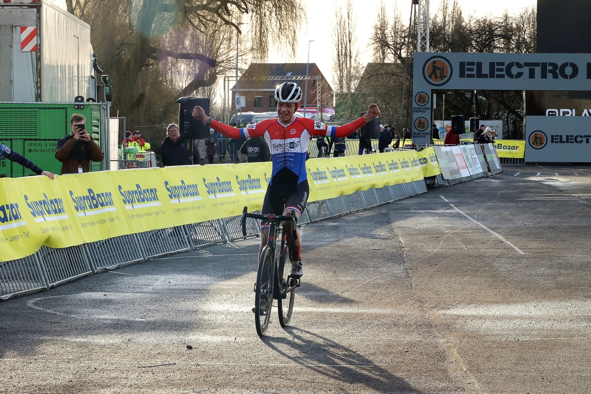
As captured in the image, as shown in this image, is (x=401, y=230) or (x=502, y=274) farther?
(x=401, y=230)

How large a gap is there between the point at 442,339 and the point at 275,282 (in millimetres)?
1482

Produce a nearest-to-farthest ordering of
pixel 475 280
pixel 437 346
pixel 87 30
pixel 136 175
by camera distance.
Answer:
1. pixel 437 346
2. pixel 475 280
3. pixel 136 175
4. pixel 87 30

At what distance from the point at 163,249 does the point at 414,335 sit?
562 centimetres

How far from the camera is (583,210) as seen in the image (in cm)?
1792

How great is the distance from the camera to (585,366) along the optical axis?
18.4ft

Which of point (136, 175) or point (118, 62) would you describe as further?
point (118, 62)

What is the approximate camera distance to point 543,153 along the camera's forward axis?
41.1 meters

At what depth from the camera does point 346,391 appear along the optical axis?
506 cm

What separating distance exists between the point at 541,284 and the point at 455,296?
133 centimetres

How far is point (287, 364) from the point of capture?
5.66m

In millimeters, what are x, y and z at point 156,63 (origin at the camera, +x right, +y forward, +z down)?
(-5719, 31641, -5496)

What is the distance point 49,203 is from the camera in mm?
8898

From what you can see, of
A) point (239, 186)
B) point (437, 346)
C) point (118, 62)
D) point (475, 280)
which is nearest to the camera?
point (437, 346)

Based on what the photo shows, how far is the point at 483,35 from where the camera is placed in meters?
55.2

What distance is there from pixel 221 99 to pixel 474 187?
44.9 m

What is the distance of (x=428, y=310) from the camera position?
7551 millimetres

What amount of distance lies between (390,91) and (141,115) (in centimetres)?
3154

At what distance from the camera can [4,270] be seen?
27.8 ft

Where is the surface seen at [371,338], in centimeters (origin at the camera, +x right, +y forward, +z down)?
(64, 646, 119)

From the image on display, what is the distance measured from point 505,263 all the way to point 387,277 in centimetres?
197

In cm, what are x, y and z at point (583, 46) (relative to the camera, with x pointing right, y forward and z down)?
(1605, 4284, -837)

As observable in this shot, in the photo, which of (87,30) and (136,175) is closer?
(136,175)
